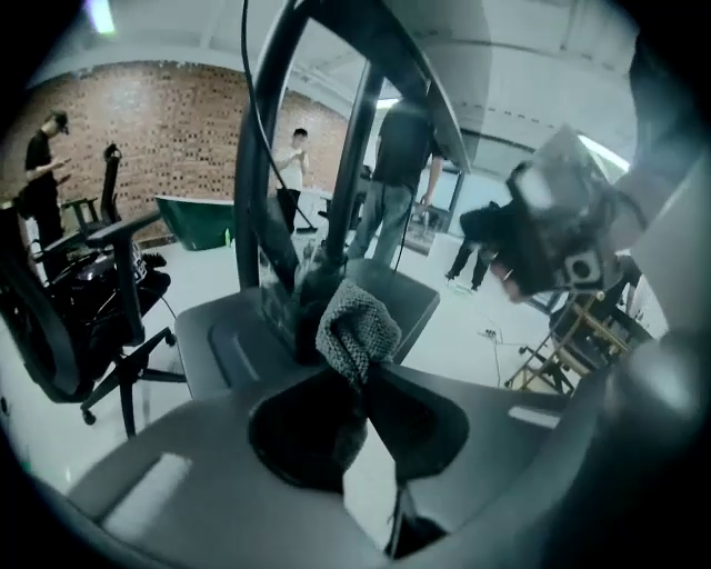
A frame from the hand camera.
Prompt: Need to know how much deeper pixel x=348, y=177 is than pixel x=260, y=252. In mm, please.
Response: 158 millimetres

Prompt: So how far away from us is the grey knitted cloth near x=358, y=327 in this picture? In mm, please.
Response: 99 millimetres

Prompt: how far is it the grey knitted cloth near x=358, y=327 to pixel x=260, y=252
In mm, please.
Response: 137 millimetres

